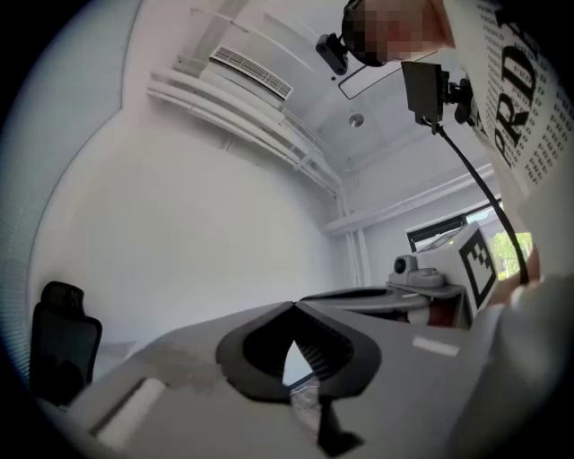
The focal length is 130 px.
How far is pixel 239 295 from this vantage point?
1.028 meters

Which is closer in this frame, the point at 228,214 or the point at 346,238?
the point at 228,214

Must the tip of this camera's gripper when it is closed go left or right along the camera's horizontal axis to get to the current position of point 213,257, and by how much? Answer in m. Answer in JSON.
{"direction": "left", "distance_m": 0.611}

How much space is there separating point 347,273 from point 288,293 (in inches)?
44.45

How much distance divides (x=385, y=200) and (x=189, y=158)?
2219 millimetres

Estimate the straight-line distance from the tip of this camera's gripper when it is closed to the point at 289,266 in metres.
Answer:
1.398

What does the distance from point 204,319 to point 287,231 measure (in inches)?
46.92

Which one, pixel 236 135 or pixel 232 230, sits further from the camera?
pixel 236 135

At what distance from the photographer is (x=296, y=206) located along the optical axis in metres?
1.834

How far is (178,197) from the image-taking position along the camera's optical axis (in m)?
0.915

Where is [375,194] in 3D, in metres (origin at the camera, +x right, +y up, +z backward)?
(1.290, 0.517, -1.784)

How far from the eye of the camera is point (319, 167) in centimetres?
180.0

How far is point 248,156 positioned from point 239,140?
0.910ft

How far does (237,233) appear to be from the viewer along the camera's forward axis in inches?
46.56

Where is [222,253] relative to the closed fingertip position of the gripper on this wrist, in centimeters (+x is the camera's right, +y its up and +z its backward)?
(-55.2, -14.3, -93.7)

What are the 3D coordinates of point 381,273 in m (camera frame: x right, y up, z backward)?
(1.267, -0.606, -1.587)

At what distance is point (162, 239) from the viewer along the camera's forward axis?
2.525ft

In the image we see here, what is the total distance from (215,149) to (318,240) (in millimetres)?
1766

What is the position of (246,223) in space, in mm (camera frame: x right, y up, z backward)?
(-410, 57, -1272)

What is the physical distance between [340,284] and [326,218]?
1.124m

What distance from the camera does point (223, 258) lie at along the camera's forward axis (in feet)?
3.415

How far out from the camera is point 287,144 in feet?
4.992

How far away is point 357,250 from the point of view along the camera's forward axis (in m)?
1.869

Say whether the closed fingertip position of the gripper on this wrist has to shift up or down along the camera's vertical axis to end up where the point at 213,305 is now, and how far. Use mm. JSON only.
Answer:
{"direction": "down", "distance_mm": 525}

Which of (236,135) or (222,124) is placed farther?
(236,135)
